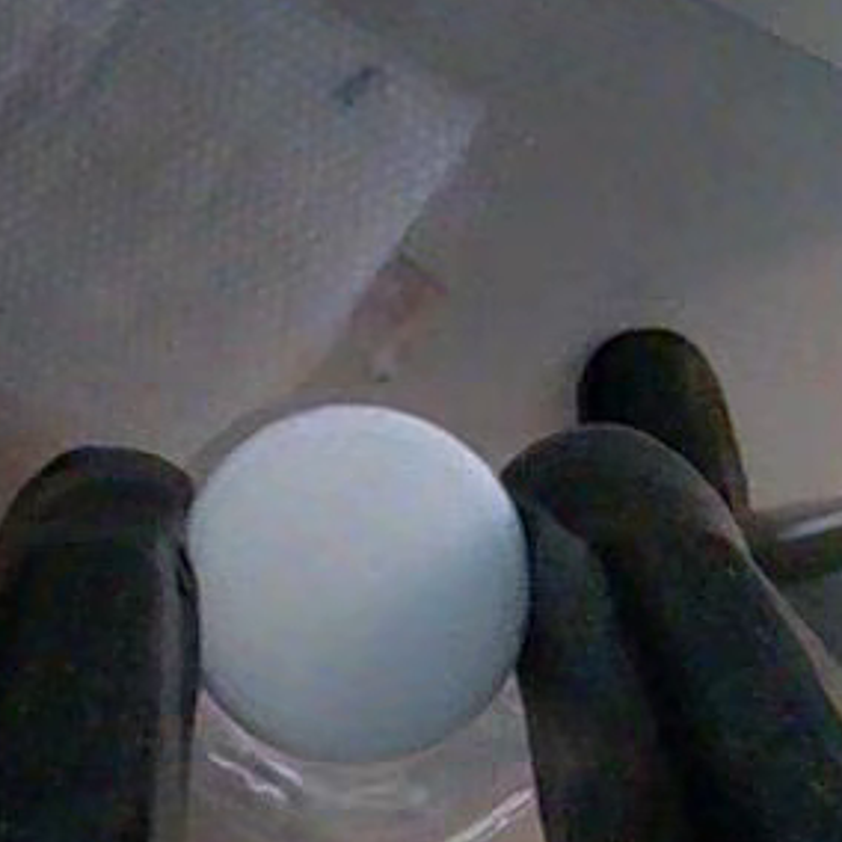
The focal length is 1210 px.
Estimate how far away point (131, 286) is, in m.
0.64
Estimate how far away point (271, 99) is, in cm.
61.8
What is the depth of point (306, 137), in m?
0.61
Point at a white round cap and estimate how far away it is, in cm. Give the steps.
Position in the image: (357, 547)
Opposite edges: (358, 407), (358, 760)
Span in the image = 760 - 407 = 353 px
Physical span: about 2.6 cm
Depth = focal length * physical span / span in the image = 1210 * 2.6 / 353 = 8.9 cm
